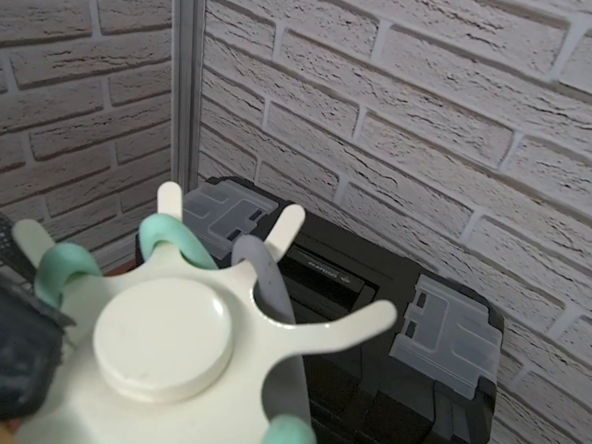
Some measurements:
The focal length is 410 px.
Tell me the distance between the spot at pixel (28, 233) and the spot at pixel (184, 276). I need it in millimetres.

approx. 44 millimeters

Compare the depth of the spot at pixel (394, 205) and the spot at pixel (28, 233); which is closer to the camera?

the spot at pixel (28, 233)

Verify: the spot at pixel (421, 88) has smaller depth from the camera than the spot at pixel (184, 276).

no

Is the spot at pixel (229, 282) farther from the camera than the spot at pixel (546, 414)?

no

